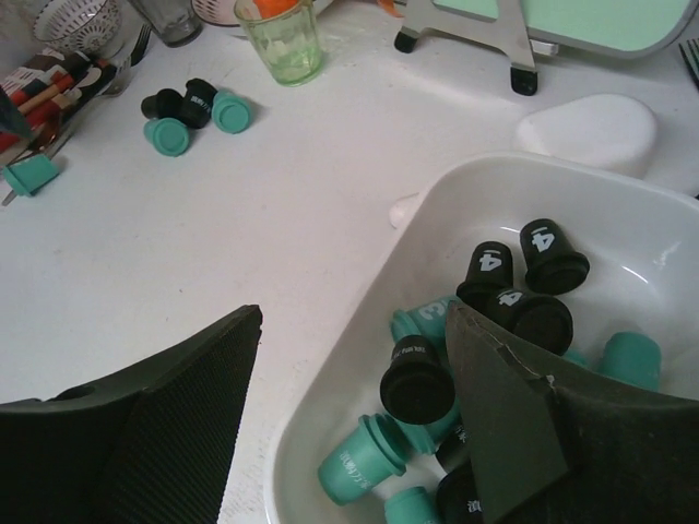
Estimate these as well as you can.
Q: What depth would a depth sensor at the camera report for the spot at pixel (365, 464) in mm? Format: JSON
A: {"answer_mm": 219}
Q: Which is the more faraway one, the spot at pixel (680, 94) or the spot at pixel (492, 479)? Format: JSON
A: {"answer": "spot at pixel (680, 94)"}
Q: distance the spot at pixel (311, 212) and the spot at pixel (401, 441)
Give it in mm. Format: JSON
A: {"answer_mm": 192}
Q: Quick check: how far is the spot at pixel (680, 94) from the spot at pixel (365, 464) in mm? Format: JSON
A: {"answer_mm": 354}
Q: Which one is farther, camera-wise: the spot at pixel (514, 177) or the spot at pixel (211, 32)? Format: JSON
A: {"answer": "spot at pixel (211, 32)"}
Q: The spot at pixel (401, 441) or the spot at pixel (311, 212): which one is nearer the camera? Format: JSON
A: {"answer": "spot at pixel (401, 441)"}
